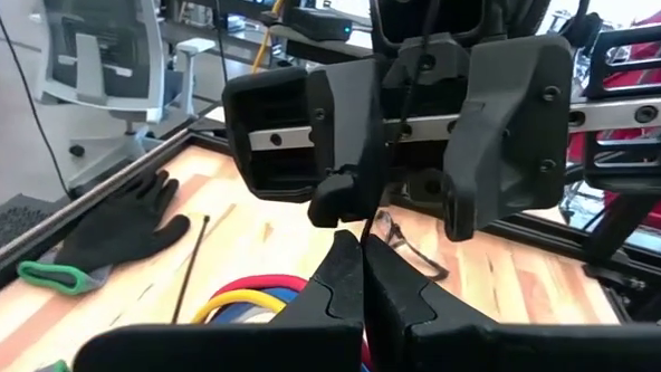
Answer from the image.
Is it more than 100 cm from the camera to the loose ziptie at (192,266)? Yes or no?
No.
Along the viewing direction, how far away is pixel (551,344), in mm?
Looks like 35 mm.
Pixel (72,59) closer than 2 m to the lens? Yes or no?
Yes.
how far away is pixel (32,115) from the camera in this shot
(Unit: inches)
I'd say 86.5 in.
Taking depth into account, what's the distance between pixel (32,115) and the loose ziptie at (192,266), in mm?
It's about 2481 mm.
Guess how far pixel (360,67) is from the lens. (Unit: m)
I'd estimate 0.140 m.
